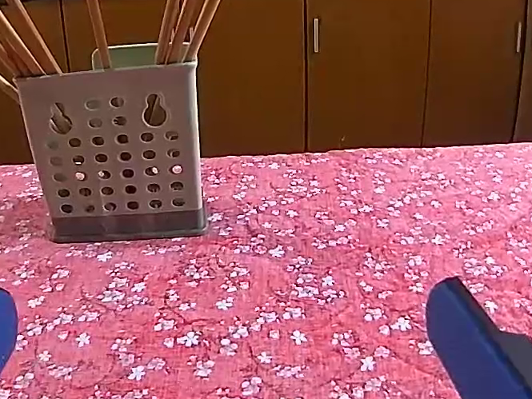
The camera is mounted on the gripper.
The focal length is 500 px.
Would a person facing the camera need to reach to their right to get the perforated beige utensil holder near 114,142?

Yes.

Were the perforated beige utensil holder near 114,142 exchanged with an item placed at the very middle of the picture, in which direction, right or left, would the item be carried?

Left.

